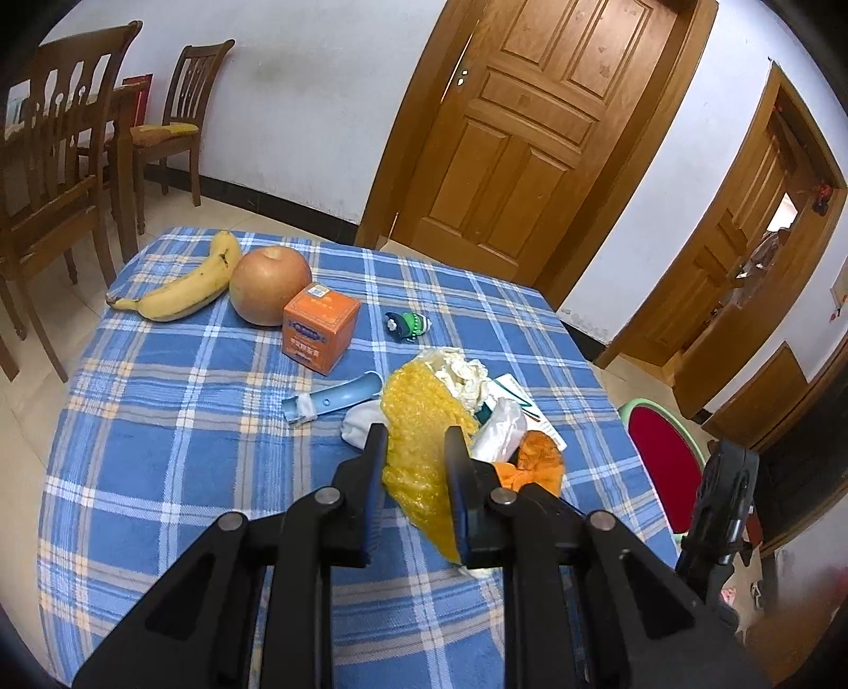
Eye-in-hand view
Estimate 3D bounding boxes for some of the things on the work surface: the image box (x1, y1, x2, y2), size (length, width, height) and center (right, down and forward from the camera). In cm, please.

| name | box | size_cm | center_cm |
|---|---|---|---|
| orange box | [282, 282, 361, 375] | [5.0, 3.9, 4.9] | [-8.0, -0.8, 23.9] |

